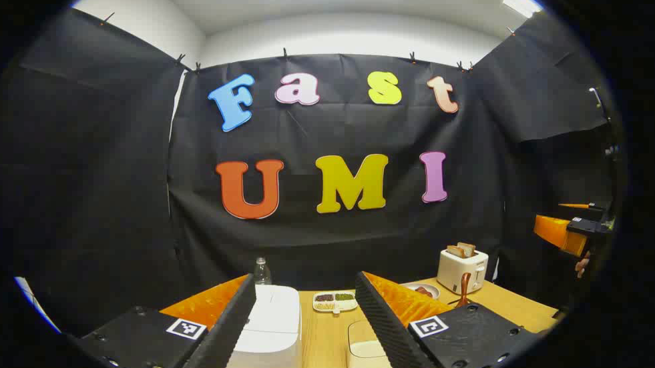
**Estimate the camera's range to point (378, 39). Roughly is fine.**
1.22 metres

**Distance to point (195, 47) exceeds distance to point (328, 260) by how much? Roughly is fine.**
0.21 metres

**Along the viewing direction, how far away is point (408, 63)? Roughly is fine.**
0.99 metres

